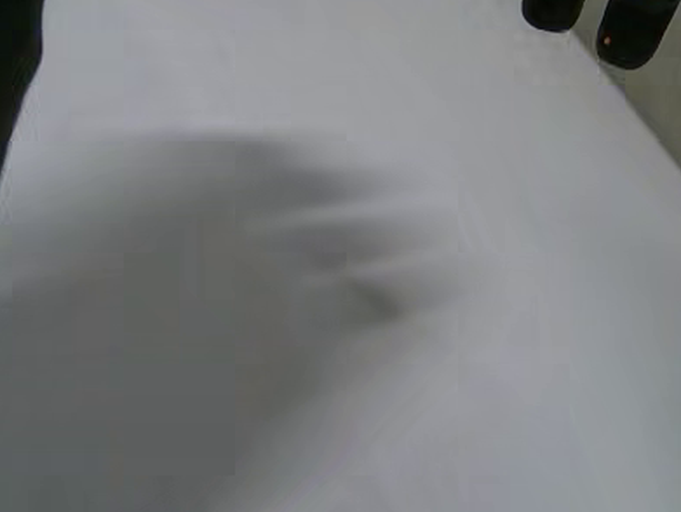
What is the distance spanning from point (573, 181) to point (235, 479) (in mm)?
313

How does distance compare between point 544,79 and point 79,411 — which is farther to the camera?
point 544,79

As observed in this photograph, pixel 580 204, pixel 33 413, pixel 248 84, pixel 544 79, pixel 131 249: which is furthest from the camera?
pixel 544 79

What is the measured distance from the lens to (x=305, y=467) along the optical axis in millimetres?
176

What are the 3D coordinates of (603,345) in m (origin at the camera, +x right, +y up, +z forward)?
(0.119, -0.040, 0.312)

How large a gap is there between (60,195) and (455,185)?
0.605 feet

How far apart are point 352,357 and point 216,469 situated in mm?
60

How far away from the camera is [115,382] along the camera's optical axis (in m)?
0.158

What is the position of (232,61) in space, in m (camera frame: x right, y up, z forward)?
(-0.041, 0.074, 0.257)

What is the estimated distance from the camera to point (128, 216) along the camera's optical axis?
186 millimetres

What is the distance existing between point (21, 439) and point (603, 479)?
0.201 m

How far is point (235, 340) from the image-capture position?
18.5 centimetres

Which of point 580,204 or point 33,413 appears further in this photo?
point 580,204

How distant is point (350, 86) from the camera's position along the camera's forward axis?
11.96 inches

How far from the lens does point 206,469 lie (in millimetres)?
159

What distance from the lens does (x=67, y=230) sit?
0.172 meters

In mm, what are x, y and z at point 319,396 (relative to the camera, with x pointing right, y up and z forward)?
(-6, -38, 192)

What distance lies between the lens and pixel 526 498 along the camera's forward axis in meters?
0.221

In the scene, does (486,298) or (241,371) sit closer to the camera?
(241,371)

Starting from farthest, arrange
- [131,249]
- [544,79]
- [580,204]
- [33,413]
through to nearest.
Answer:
[544,79] > [580,204] > [131,249] > [33,413]

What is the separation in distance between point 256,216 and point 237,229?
10mm

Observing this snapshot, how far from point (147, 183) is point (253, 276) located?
4.0 cm

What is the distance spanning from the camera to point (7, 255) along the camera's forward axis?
15.8cm
